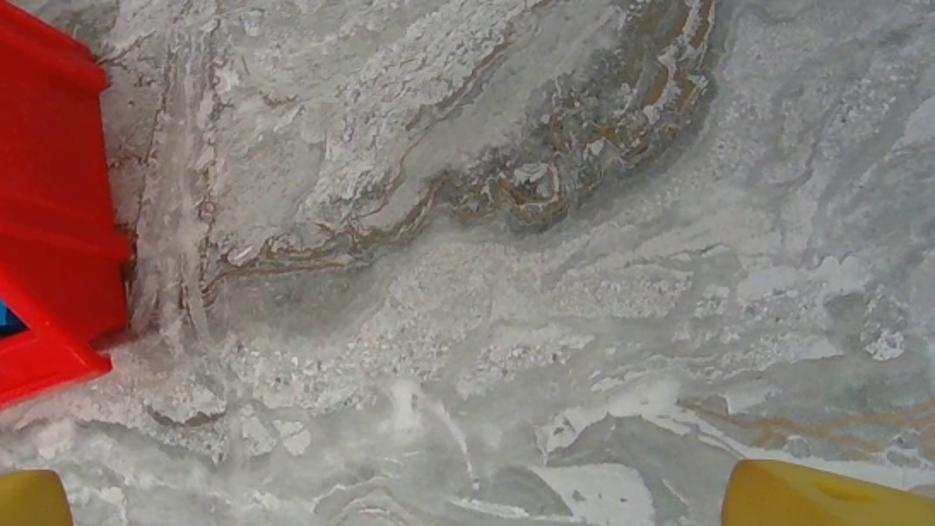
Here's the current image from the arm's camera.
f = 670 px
<question>How much up-down offset separates the red container tray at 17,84 from the TCP's approach line in the tool frame?</question>
<answer>Up: 1.7cm.</answer>
<question>do i go right to grab the red container tray? (Y/N)</question>
<answer>N.</answer>
<question>I'd like the distance from the camera to the red container tray.</question>
<answer>26.9cm.</answer>
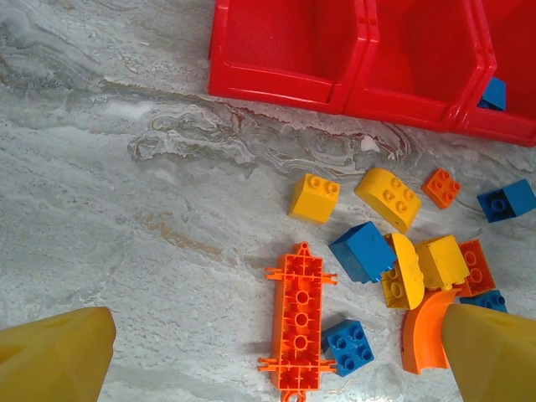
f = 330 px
<question>How much up-down offset separates the blue cube at 345,342 from the TCP's approach line in the tool frame?</question>
<answer>Down: 13.4cm.</answer>
<question>do i go right to grab the blue cube at 345,342? (Y/N)</question>
<answer>Y.</answer>
<question>I'd like the distance from the camera to the blue cube at 345,342.</question>
<answer>25.0cm.</answer>
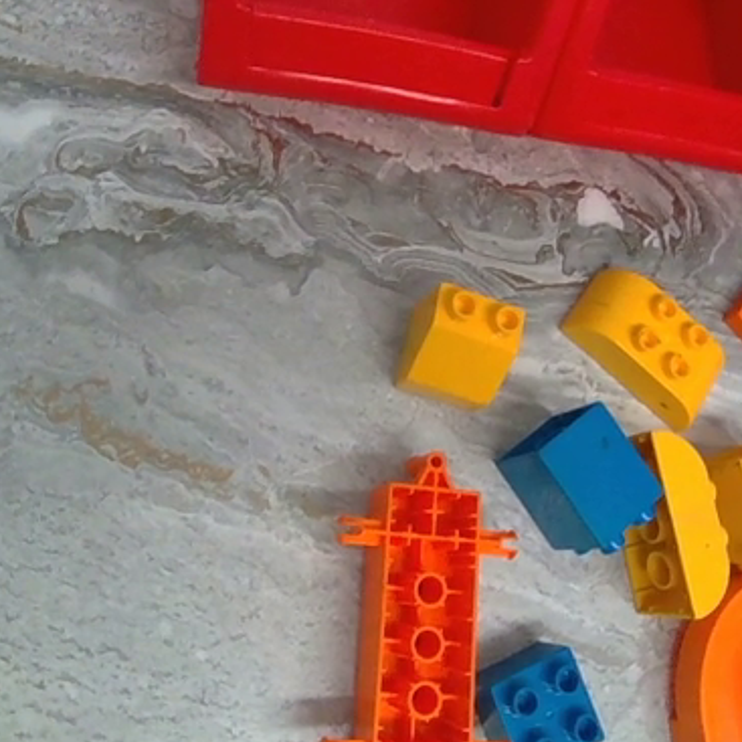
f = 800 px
<question>do i go right to grab the small blue brick at 577,474? (Y/N)</question>
<answer>Y.</answer>
<question>I'd like the distance from the camera to the small blue brick at 577,474.</question>
<answer>25.9cm.</answer>
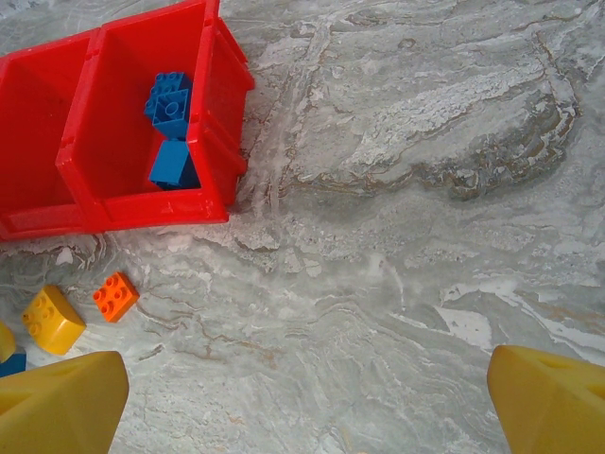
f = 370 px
<question>do i go right to grab the red tray at 101,144? (Y/N)</question>
<answer>N.</answer>
<question>I'd like the distance from the camera to the red tray at 101,144.</question>
<answer>30.7cm.</answer>
